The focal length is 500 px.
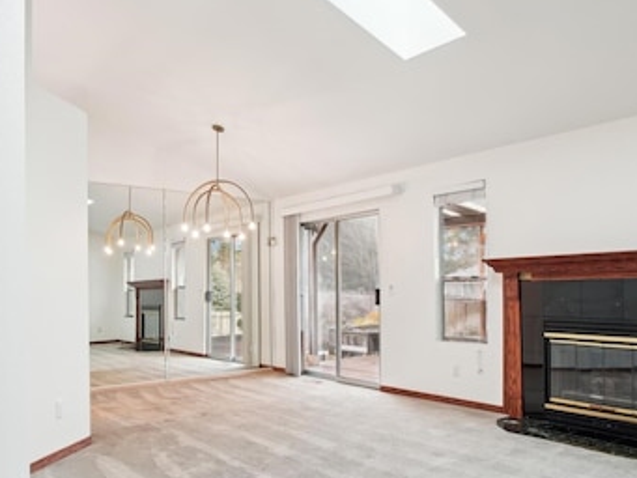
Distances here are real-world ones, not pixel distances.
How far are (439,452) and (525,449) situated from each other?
687 millimetres

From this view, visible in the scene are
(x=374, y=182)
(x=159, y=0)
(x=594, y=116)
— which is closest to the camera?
(x=159, y=0)

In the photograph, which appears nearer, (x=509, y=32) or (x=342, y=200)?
(x=509, y=32)

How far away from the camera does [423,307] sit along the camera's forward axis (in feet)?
18.3

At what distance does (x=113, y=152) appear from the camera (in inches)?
241

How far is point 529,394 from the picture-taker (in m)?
4.57

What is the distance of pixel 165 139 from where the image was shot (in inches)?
234

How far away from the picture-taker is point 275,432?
13.5 feet

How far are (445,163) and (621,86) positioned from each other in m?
1.83

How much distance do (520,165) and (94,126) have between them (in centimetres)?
449

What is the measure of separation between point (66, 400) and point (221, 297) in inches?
169

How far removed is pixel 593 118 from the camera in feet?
14.4

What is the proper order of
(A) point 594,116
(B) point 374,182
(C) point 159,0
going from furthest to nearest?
(B) point 374,182 → (A) point 594,116 → (C) point 159,0

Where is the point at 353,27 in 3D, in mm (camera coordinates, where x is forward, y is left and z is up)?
(3843, -249, 1515)

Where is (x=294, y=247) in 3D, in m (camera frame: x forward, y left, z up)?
(7.38, 0.37, -0.16)

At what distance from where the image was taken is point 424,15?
4.05 m

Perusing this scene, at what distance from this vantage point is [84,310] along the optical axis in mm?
3860

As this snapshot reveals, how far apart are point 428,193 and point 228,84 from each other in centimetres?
241

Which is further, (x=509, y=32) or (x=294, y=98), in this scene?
(x=294, y=98)

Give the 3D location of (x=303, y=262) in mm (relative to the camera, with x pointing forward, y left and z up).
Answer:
(7352, 231, -376)

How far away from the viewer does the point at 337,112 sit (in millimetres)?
5004

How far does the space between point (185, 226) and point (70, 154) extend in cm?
180

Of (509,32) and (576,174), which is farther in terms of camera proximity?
(576,174)
